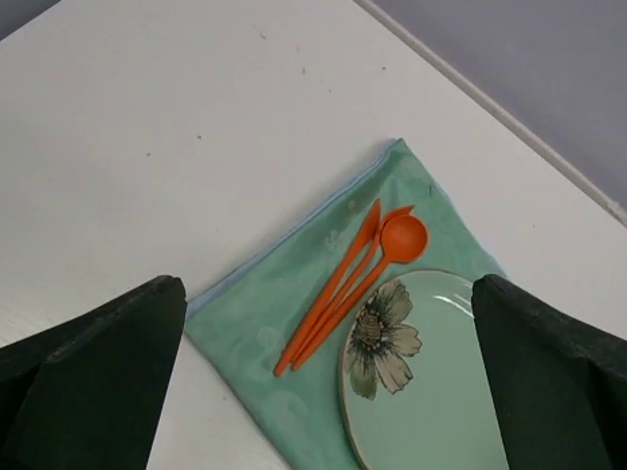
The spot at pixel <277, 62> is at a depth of 50 centimeters.
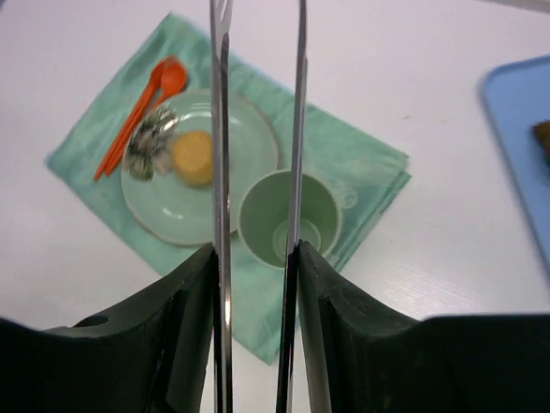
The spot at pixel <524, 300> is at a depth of 39 centimeters.
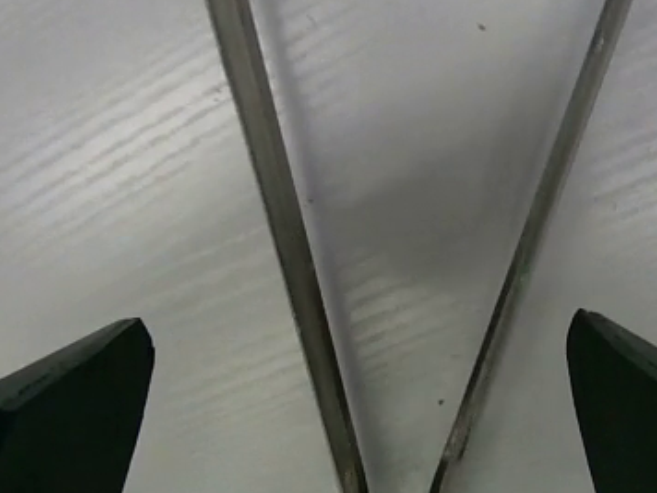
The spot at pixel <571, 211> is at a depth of 19 centimeters.
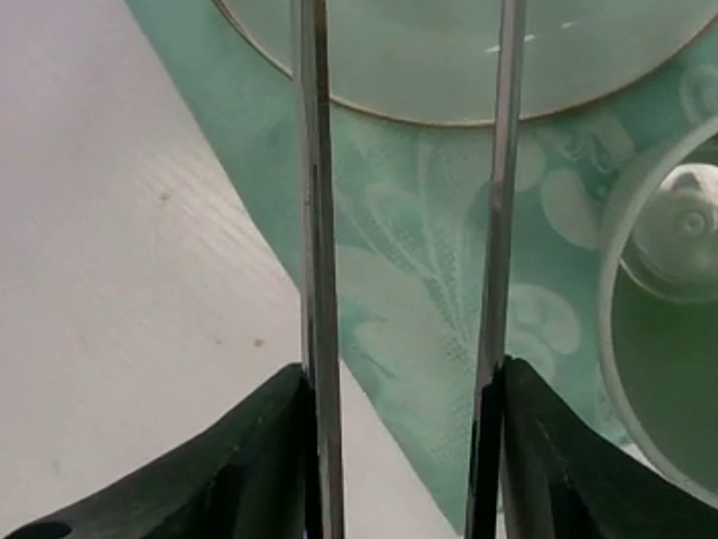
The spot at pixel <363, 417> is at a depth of 30 centimeters.
